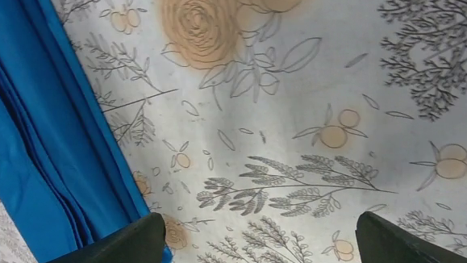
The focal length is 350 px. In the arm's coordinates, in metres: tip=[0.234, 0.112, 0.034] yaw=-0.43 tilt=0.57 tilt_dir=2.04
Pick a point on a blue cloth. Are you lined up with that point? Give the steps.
Blue cloth: pixel (1, 74)
Going straight down, the gripper lands at: (289, 185)
Offset right in the image ≈ -0.188 m
Offset up in the image ≈ 0.039 m
Image right, in the arm's axes = (cos(yaw), sin(yaw)) = (cos(-0.43), sin(-0.43)) = (0.909, -0.417)
Image up, in the arm's axes = (-sin(yaw), cos(yaw)) = (0.417, 0.909)
Move = offset right × image right + offset up × image up = -0.188 × (0.909, -0.417) + 0.039 × (0.417, 0.909) = (-0.155, 0.114) m
Target = tip + move = (0.234, 0.112) + (-0.155, 0.114) = (0.079, 0.226) m
Length of the move = √((-0.155)² + 0.114²) = 0.192 m
Lined up (within 0.02 m)? 0.192 ≥ 0.02, so no
